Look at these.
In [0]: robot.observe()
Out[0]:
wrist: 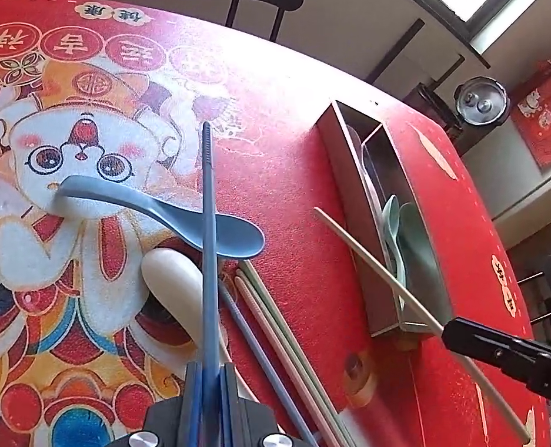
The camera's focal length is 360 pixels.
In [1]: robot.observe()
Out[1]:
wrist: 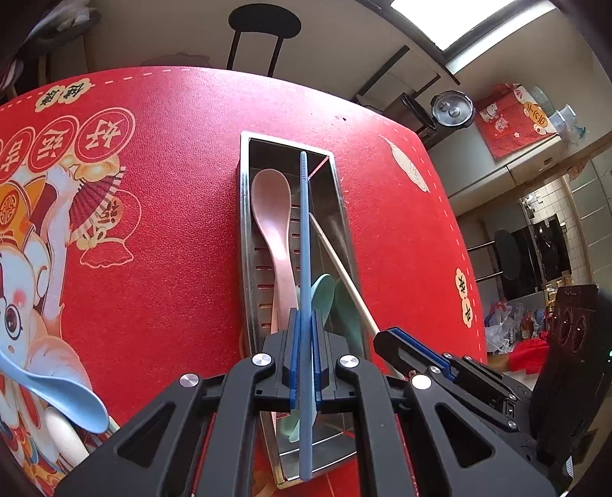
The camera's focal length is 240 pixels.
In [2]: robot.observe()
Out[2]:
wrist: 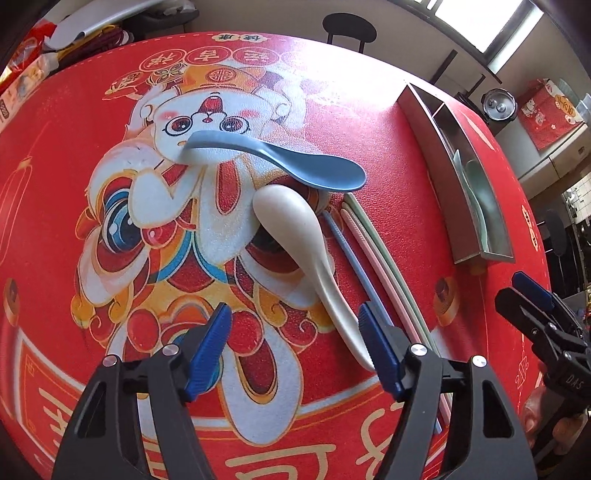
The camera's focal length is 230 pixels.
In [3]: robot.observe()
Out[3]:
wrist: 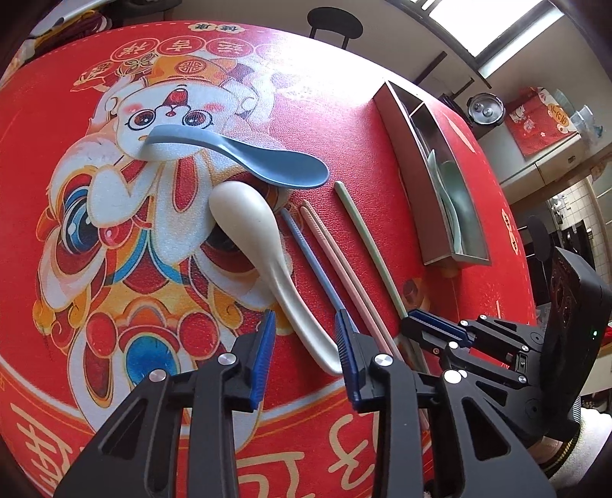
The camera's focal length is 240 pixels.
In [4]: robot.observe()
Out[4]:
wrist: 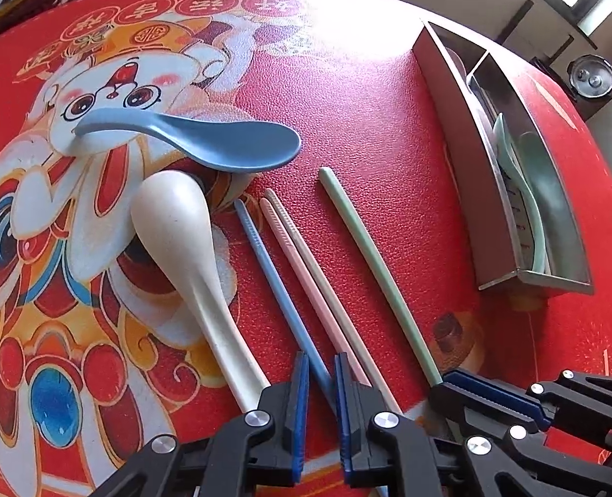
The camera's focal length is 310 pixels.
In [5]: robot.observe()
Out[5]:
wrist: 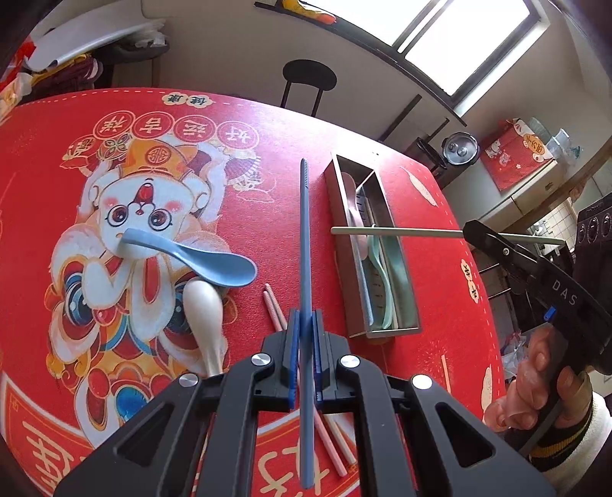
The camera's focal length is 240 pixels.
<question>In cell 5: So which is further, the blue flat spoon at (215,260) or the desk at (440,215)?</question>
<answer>desk</answer>
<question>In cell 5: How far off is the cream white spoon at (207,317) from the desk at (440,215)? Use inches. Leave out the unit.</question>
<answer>23.0</answer>
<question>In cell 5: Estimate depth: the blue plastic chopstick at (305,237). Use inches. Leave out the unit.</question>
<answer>5.6</answer>
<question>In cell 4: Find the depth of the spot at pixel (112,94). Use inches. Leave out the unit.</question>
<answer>6.6</answer>
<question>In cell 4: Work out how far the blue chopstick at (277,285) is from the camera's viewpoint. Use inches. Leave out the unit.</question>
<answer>5.4</answer>
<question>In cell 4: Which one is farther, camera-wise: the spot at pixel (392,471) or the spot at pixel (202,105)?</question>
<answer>spot at pixel (202,105)</answer>
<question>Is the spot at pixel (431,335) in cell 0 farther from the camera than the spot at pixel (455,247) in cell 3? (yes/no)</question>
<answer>yes</answer>
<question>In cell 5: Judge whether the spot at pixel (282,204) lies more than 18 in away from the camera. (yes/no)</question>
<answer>no</answer>
